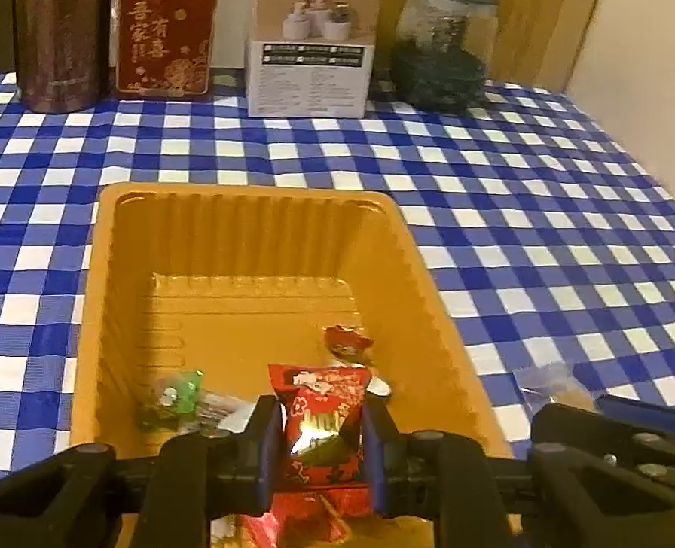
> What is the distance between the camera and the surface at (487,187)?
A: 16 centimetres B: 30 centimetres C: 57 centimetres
C
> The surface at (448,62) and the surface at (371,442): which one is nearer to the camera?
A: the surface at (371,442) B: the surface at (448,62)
A
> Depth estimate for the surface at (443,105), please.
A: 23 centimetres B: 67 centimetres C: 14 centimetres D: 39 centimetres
B
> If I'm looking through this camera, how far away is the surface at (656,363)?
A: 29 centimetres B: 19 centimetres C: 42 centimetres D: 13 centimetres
C
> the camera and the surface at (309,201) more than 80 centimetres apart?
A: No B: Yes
A
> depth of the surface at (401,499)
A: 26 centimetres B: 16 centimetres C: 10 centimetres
C
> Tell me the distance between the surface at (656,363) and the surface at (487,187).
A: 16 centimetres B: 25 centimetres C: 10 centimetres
B
